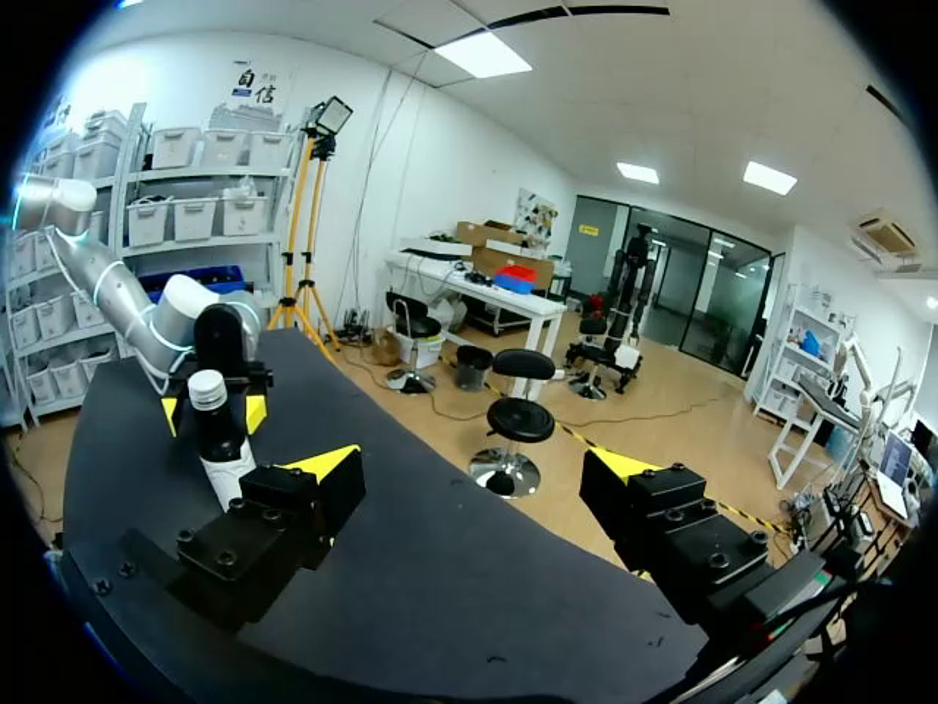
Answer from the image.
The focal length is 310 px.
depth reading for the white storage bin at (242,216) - 122.9 cm.
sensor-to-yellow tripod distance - 143.0 cm.
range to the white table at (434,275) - 211.2 cm.
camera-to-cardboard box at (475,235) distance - 291.2 cm.
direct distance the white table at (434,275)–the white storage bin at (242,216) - 135.9 cm.
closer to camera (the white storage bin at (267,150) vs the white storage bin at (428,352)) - The white storage bin at (267,150).
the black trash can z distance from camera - 213.7 cm.
